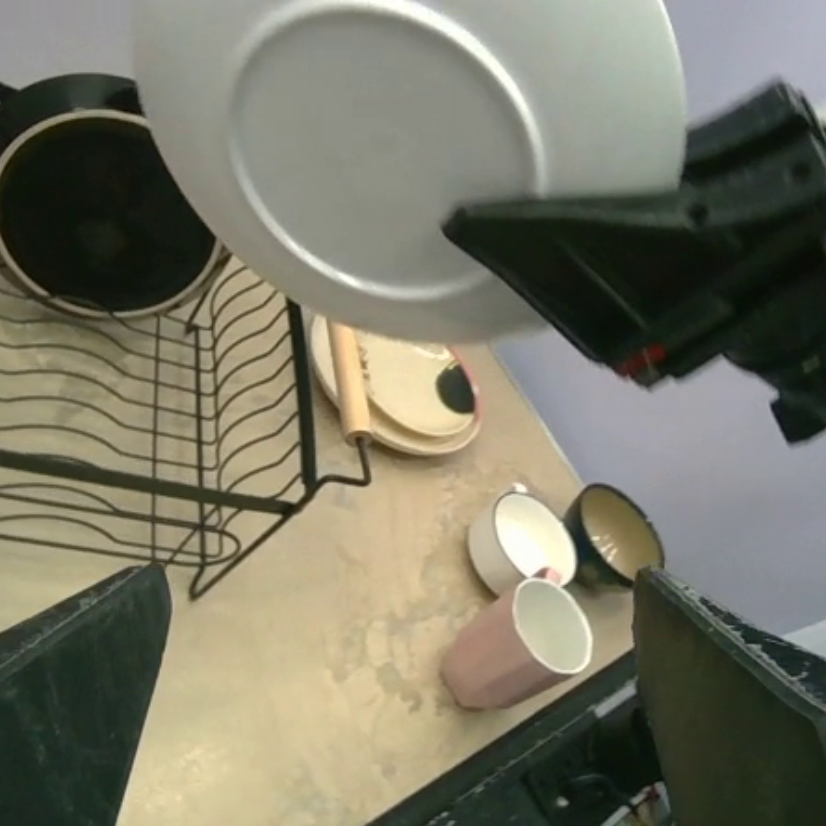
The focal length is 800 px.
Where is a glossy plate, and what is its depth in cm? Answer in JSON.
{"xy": [353, 116], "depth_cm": 26.2}
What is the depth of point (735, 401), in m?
0.902
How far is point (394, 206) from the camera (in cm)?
28.2
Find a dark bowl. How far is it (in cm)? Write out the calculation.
Pixel: (90, 231)
Opposite edges: (18, 92), (134, 312)
Size in pixels = sqrt((134 - 18)**2 + (312 - 92)**2) = 249 px
Physical size ~ 17.7 cm
Distance = focal length * physical size / size in pixels = 800 * 17.7 / 249 = 56.9 cm
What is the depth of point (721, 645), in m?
0.103
